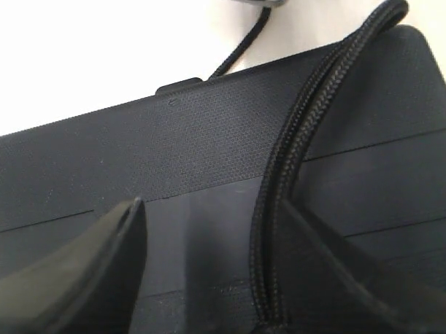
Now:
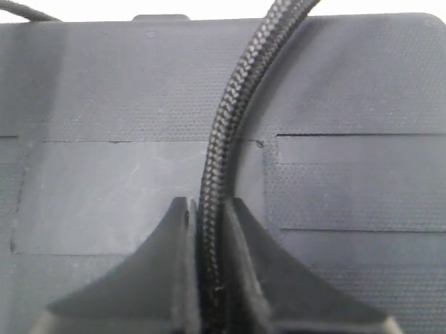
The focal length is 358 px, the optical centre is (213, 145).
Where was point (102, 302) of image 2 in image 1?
on the gripper
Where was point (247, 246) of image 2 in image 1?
on the gripper
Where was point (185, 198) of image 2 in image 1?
moved
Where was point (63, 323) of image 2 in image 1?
on the gripper
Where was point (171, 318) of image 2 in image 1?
on the gripper
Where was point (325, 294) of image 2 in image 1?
on the gripper
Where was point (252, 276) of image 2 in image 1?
on the gripper
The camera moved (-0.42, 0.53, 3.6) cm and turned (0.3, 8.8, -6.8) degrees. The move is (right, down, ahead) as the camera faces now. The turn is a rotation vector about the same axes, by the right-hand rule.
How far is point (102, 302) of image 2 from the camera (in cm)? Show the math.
Same point in image 1: it moves with the camera, so can't triangulate
Depth by eye ≈ 5.8 cm
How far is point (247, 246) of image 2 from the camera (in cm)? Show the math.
Same point in image 1: it moves with the camera, so can't triangulate
Depth by eye ≈ 8.4 cm
